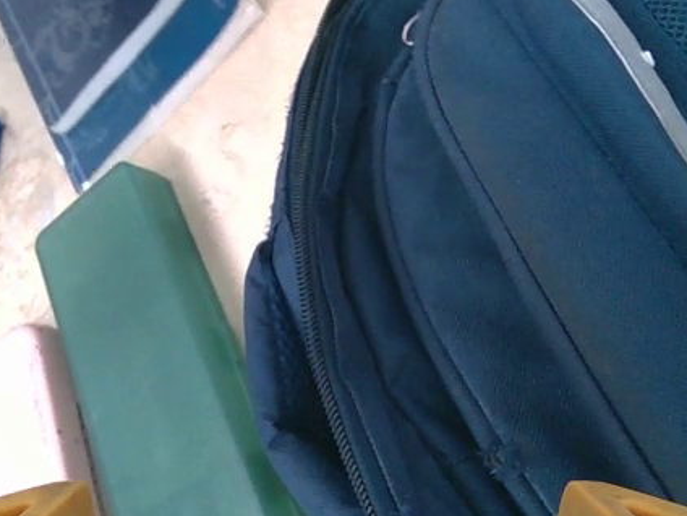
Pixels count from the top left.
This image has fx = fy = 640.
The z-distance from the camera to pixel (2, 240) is 354 mm.
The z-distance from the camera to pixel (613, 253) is 160 mm.
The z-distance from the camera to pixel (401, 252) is 189 mm.
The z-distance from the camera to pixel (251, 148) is 281 mm.
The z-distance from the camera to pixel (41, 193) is 346 mm.
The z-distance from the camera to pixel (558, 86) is 175 mm.
